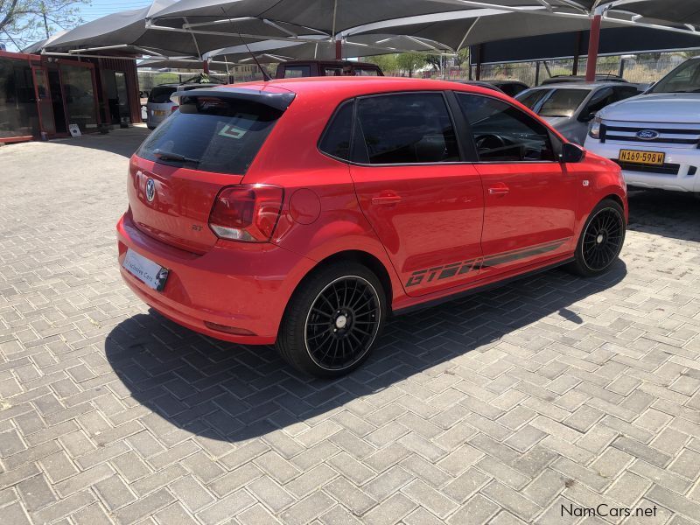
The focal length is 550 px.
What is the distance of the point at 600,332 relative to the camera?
3959mm

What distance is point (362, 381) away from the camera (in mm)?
3340

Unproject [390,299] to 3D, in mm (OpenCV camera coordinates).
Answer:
(258, 236, 3514)

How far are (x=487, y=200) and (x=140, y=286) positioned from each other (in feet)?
7.66

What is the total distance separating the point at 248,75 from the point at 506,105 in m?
37.7

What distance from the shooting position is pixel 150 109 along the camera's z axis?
1991 cm

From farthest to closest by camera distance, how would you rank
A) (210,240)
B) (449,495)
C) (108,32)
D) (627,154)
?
(108,32) > (627,154) > (210,240) > (449,495)

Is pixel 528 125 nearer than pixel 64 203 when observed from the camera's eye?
Yes

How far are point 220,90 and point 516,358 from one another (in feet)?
8.20

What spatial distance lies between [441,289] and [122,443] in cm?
215

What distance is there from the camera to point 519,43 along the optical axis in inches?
968

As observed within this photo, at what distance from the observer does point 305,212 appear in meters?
2.93

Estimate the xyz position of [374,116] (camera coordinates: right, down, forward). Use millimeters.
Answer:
(150, -876, 3336)

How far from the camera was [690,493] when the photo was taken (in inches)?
95.3

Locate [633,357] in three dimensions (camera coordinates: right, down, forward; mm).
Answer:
(1842, 618, 3607)

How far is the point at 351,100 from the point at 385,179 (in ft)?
1.66

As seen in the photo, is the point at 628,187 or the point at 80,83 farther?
the point at 80,83

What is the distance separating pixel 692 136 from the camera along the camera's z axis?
20.4ft

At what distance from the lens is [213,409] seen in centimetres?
304

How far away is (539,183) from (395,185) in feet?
4.75

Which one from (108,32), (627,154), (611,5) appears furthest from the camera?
(108,32)

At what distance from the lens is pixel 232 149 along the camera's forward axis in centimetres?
303

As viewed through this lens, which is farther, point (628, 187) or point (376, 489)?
point (628, 187)
